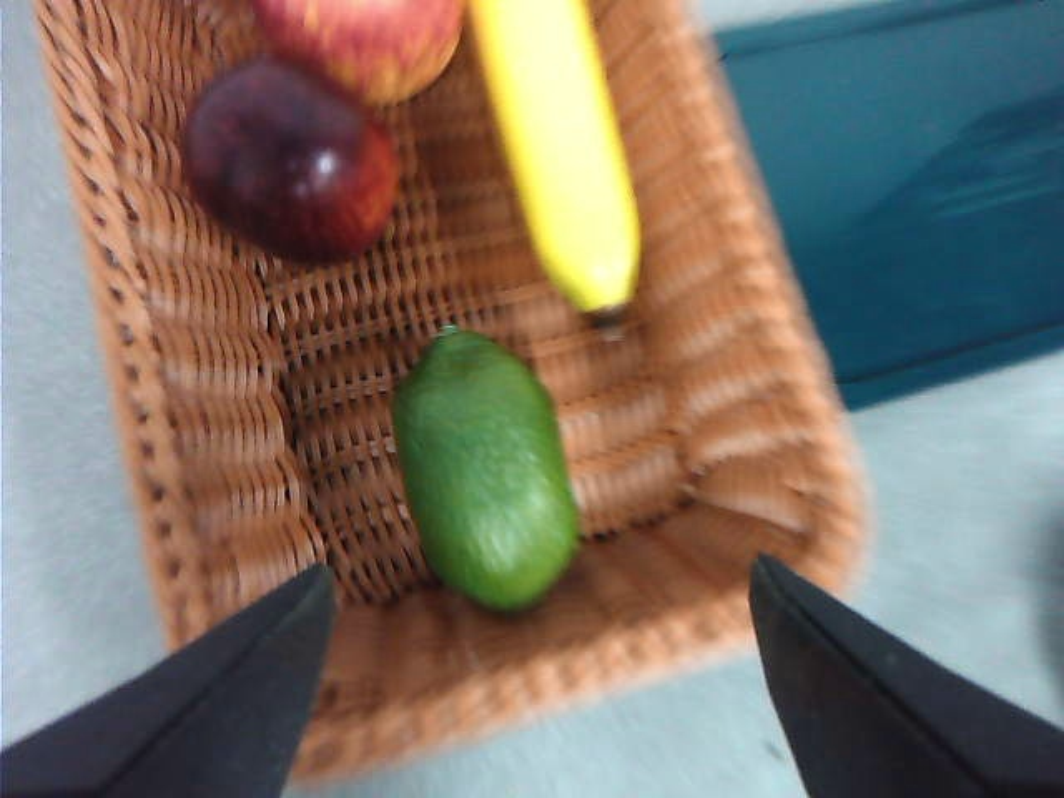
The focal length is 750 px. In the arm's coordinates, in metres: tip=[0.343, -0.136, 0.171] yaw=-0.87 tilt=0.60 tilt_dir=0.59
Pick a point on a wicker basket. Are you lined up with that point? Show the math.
Wicker basket: pixel (733, 399)
Going straight down, the gripper lands at: (523, 581)
Offset right in the picture ≈ 0.070 m
Offset up in the picture ≈ 0.058 m
Picture right, in the arm's axes = (cos(yaw), sin(yaw)) = (cos(-0.87), sin(-0.87)) = (0.645, -0.764)
Picture up, in the arm's axes = (-sin(yaw), cos(yaw)) = (0.764, 0.645)
Move = offset right × picture right + offset up × picture up = 0.070 × (0.645, -0.764) + 0.058 × (0.764, 0.645) = (0.089, -0.016) m
New position = tip + move = (0.343, -0.136) + (0.089, -0.016) = (0.432, -0.152) m
Length of the move = √(0.089² + (-0.016)²) = 0.090 m
Lined up (within 0.02 m)? 0.090 ≥ 0.02, so no
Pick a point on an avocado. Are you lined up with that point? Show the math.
Avocado: pixel (482, 466)
Going straight down, the gripper lands at: (523, 581)
Offset right in the picture ≈ -0.013 m
Offset up in the picture ≈ 0.032 m
Picture right, in the arm's axes = (cos(yaw), sin(yaw)) = (cos(-0.87), sin(-0.87)) = (0.645, -0.764)
Picture up, in the arm's axes = (-sin(yaw), cos(yaw)) = (0.764, 0.645)
Move = offset right × picture right + offset up × picture up = -0.013 × (0.645, -0.764) + 0.032 × (0.764, 0.645) = (0.016, 0.031) m
New position = tip + move = (0.343, -0.136) + (0.016, 0.031) = (0.359, -0.105) m
Length of the move = √(0.016² + 0.031²) = 0.035 m
Lined up (within 0.02 m)? 0.035 ≥ 0.02, so no
